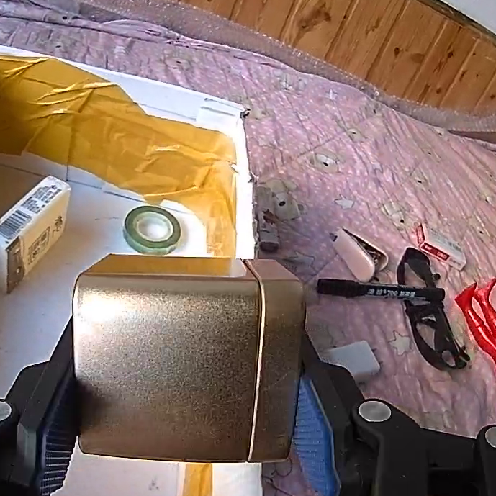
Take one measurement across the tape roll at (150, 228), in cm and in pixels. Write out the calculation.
Actual size ≈ 4.8 cm
Edge pixels: (123, 230), (181, 230)
Apparent size = 181 − 123 = 58 px
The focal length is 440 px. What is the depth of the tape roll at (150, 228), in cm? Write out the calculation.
Depth = focal length × actual size / apparent size = 440 × 4.8 / 58 = 36.4 cm
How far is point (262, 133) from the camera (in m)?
0.542
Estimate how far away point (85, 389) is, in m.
0.093
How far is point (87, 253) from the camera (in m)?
0.340
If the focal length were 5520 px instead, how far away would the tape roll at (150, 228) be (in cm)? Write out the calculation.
Depth = focal length × actual size / apparent size = 5520 × 4.8 / 58 = 456.8 cm
